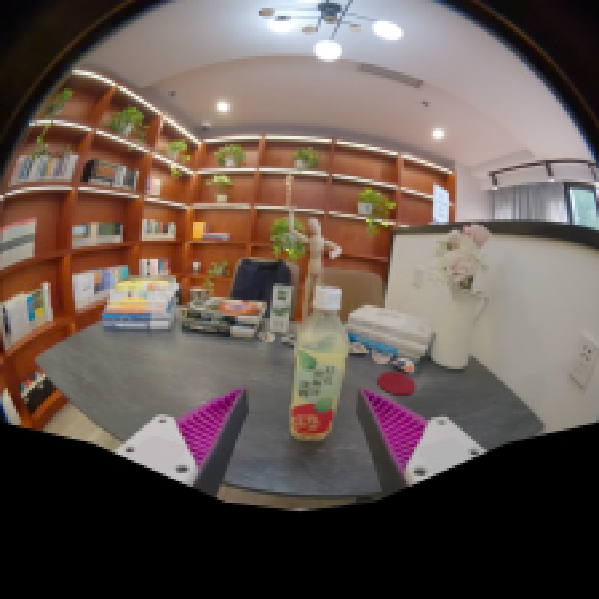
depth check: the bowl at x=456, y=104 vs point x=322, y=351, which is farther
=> I don't see a bowl.
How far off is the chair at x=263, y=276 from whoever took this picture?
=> The camera is 128.5 cm from the chair at x=263, y=276.
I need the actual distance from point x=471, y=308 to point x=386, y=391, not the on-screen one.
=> Estimated: 31.4 cm.
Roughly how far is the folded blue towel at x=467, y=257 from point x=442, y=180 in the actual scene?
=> I can't tell, because I don't see any folded blue towel.
